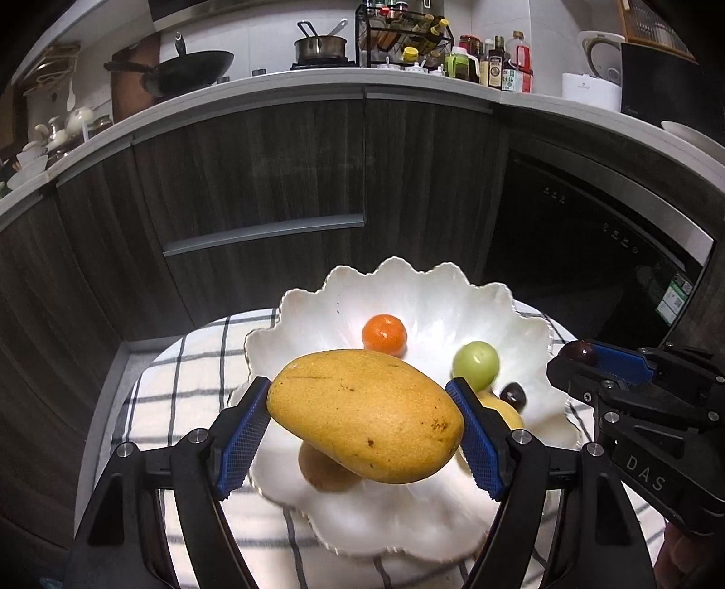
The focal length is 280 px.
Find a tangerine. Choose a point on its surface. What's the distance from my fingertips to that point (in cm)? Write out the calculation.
Where the fingertips would meet: pixel (359, 381), depth: about 13.1 cm
Tangerine: pixel (385, 333), depth: about 26.8 cm
Forward = object depth - fingertip depth = 26.8 - 13.1 = 13.7 cm
Right of the fingertips: about 2.5 cm
Down from the fingertips: about -1.0 cm
Total distance = sqrt(forward^2 + right^2 + down^2) = sqrt(13.7^2 + 2.5^2 + (-1.0)^2) = 14.0 cm
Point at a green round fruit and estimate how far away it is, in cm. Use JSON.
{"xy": [476, 365], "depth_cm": 23.1}
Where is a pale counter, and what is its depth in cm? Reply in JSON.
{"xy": [318, 75], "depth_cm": 44.6}
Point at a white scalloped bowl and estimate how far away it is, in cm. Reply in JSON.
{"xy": [318, 312], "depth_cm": 28.9}
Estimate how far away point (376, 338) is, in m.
0.27
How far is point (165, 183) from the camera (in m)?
0.54
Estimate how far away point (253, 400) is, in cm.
9.3
